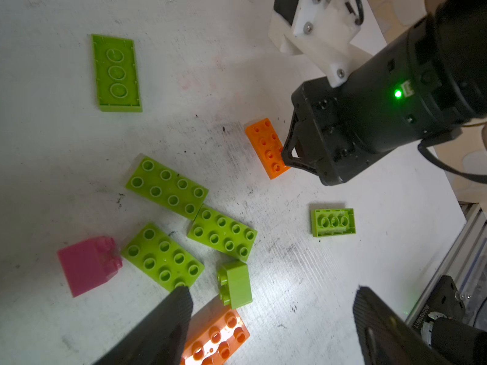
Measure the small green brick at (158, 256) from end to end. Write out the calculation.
Physical size ≈ 6.1 cm
Edges: (135, 237), (192, 284)
Apparent size = √((192 - 135)² + (284 - 237)²) = 74 px
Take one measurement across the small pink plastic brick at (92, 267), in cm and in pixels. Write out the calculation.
Physical size ≈ 3.0 cm
Edges: (83, 241), (99, 285)
Apparent size = √((99 - 83)² + (285 - 241)²) = 47 px
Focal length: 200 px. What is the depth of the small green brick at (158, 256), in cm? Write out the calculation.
Distance from the camera = focal length × physical size / apparent size = 200 × 6.1 / 74 = 16.5 cm
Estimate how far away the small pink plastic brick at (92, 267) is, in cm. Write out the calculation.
Distance from the camera = focal length × physical size / apparent size = 200 × 3.0 / 47 = 12.8 cm
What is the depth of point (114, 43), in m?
0.182
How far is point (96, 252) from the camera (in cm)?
14.2
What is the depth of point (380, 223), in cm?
30.8
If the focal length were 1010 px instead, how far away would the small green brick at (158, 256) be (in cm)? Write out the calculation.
Distance from the camera = focal length × physical size / apparent size = 1010 × 6.1 / 74 = 83.3 cm
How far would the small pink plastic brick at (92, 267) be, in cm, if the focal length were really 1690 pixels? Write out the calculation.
Distance from the camera = focal length × physical size / apparent size = 1690 × 3.0 / 47 = 107.9 cm
